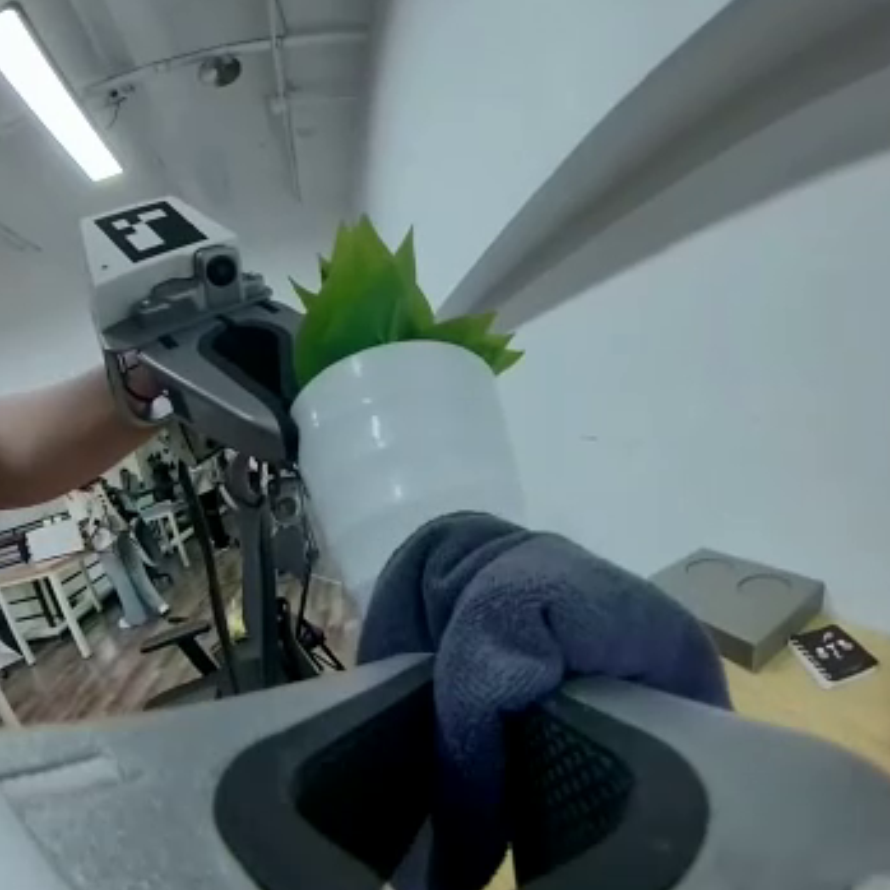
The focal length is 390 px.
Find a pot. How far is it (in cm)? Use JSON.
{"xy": [401, 429], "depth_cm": 14.4}
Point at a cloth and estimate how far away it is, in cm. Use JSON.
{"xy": [516, 610], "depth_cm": 8.7}
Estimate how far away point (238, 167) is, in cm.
202.7
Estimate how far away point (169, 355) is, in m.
0.16
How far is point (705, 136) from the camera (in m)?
0.42
